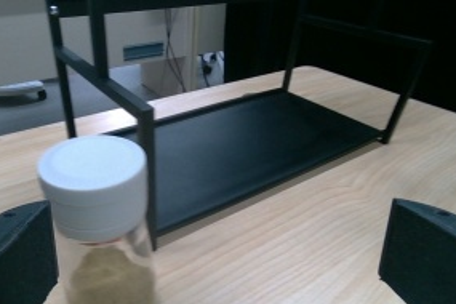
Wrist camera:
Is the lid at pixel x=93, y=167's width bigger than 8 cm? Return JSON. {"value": false}
